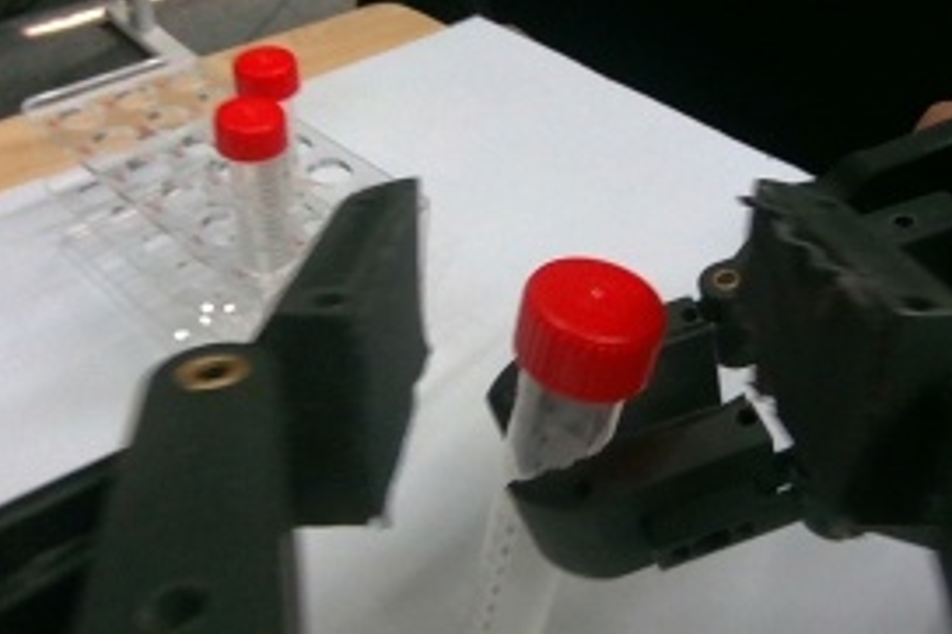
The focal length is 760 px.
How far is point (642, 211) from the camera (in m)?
0.421
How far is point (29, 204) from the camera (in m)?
0.366
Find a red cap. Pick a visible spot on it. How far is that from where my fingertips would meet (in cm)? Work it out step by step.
Where the fingertips would meet: pixel (579, 266), depth ≈ 11.4 cm
Red cap: pixel (589, 327), depth ≈ 10.3 cm
Ahead = object depth - fingertip depth = 10.3 - 11.4 = -1.1 cm
Right of the fingertips ≈ 0.1 cm
Down from the fingertips ≈ 0.8 cm
Total distance = √(ahead² + right² + down²) = √((-1.1)² + 0.1² + 0.8²) = 1.4 cm
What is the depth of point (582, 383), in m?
0.104
